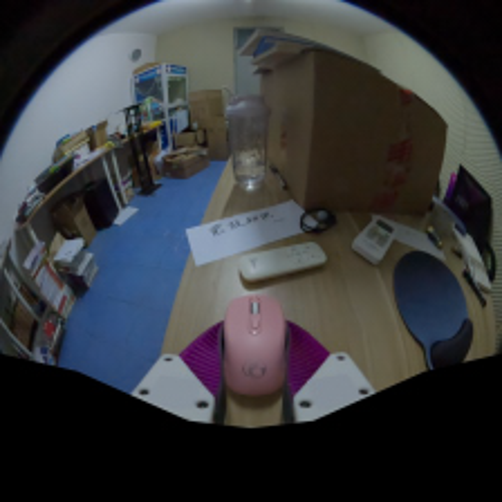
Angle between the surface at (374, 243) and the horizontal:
1 degree
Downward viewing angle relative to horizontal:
44 degrees
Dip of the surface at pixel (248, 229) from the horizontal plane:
1 degree
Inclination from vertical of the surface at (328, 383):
47 degrees
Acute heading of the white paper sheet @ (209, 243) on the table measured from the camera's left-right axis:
25 degrees
